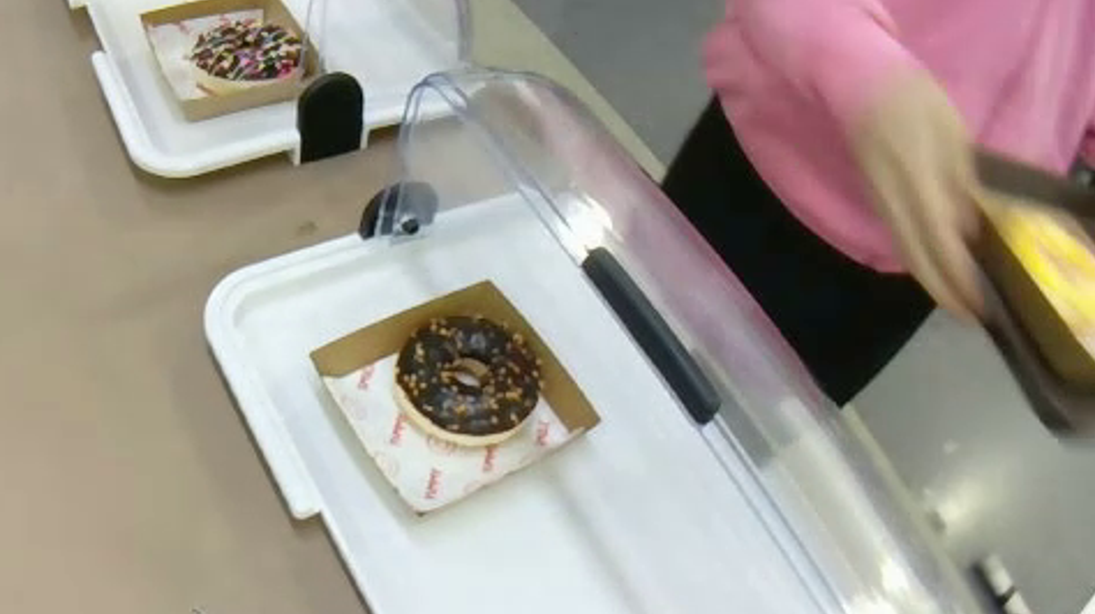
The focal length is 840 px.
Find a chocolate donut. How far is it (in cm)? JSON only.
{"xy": [467, 384], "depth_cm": 52.2}
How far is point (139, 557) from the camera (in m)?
0.464
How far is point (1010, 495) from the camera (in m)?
1.827
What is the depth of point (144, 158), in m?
0.585
